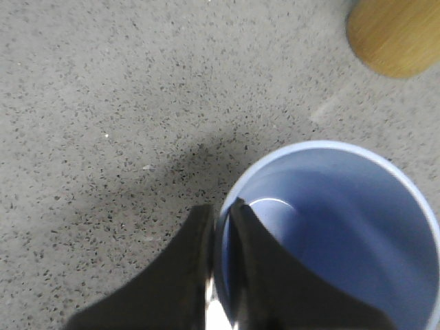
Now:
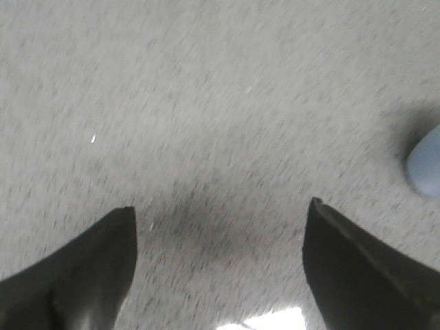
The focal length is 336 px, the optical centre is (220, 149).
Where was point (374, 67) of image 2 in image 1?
[157, 112]
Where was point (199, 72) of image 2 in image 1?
out of view
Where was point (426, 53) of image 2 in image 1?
[222, 67]
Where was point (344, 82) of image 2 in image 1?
[121, 150]
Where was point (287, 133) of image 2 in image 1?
[53, 265]
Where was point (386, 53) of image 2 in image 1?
[170, 86]
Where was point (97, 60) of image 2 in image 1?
out of view
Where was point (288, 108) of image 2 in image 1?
[45, 225]
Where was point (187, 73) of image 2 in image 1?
out of view
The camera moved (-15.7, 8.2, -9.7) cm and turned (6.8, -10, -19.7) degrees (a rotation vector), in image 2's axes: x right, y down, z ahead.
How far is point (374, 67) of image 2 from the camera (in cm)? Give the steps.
Match in image 1: (157, 112)
Lens distortion: small
Without the rotation = (157, 112) rotated by (-6.8, 10, 19.7) degrees = (225, 143)
Shift in x = 225 − 374 = -149 px
Pixels from centre = 225 − 220 = 5 px
Depth = (focal length × move right − pixels from centre × move ahead) ÷ shift = (336 × (-15.7) − 5 × (-9.7)) ÷ (-149) = (-5275.2 − (-48.5)) ÷ (-149) = -5226.7 ÷ (-149) = 35.1 cm
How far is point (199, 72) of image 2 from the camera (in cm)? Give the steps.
Match in image 1: out of view, so can't triangulate
Depth ≈ 34.1 cm
